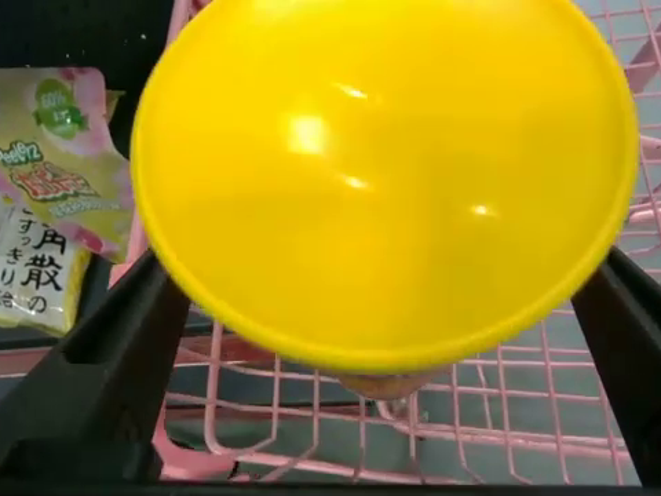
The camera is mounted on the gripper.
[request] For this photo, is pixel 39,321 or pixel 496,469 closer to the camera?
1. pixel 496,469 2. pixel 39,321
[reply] 2
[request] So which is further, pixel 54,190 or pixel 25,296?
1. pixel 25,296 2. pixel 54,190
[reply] 1
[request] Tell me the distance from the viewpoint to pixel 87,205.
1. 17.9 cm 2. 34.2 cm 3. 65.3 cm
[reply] 2
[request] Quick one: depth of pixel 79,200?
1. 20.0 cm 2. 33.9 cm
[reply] 2
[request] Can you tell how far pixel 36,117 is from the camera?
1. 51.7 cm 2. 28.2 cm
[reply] 2
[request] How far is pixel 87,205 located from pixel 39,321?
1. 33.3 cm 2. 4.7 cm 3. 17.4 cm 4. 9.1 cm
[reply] 3
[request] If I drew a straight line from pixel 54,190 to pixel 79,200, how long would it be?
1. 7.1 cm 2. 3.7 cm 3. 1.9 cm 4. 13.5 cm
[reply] 3
